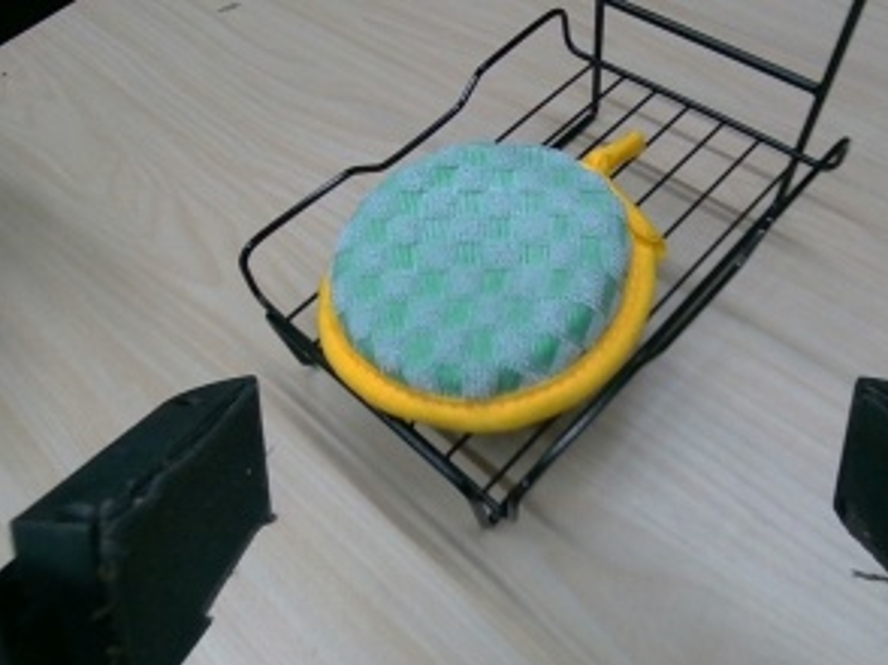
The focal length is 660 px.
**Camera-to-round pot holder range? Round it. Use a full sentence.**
In camera coordinates, the round pot holder has a depth of 21 cm.

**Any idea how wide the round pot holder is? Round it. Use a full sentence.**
The width across the round pot holder works out to 12 cm.

